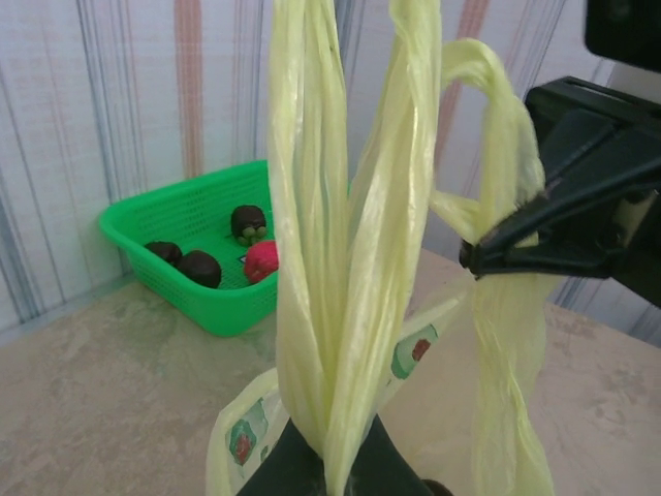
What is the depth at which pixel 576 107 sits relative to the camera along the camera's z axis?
170 millimetres

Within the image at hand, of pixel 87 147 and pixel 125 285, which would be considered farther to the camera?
pixel 125 285

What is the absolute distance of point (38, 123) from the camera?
0.430 m

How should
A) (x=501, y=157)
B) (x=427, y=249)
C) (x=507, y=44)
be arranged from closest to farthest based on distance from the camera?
(x=501, y=157) < (x=507, y=44) < (x=427, y=249)

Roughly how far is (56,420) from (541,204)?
44.1 cm

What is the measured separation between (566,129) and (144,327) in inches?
18.91

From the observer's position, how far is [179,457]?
36.1 centimetres

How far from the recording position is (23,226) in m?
0.455

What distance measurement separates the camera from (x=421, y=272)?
0.675 meters

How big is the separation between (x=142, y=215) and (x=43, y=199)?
0.120m

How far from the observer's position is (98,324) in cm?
48.1

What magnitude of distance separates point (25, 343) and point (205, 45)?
17.37 inches

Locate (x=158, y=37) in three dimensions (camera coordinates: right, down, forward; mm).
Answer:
(-212, -263, 505)

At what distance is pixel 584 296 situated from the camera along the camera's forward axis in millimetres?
677

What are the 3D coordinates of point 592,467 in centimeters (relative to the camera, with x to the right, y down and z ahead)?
(27.3, 22.7, 40.8)

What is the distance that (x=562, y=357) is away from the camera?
54.3 cm

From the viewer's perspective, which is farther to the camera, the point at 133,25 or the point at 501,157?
the point at 133,25

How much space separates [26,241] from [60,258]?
0.160ft

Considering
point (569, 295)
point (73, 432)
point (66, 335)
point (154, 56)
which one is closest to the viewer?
point (73, 432)

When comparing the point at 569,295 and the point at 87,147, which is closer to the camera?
the point at 87,147

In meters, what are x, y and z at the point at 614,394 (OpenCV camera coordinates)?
(0.360, 0.186, 0.498)

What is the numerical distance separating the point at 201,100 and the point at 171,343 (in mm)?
354

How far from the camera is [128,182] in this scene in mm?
547
